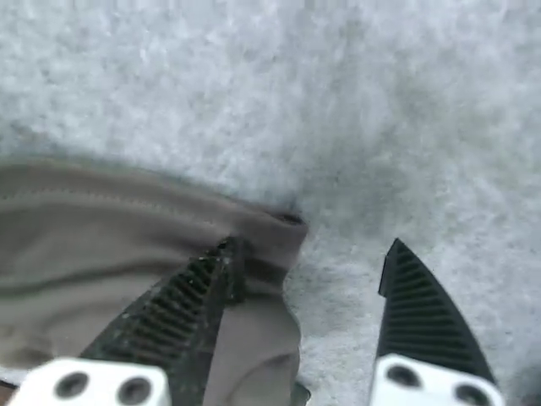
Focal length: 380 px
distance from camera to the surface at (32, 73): 3.8 inches
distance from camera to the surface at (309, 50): 3.5 inches
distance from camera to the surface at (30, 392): 2.8 inches
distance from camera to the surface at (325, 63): 3.5 inches
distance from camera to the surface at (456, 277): 5.3 inches
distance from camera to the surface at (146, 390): 2.9 inches
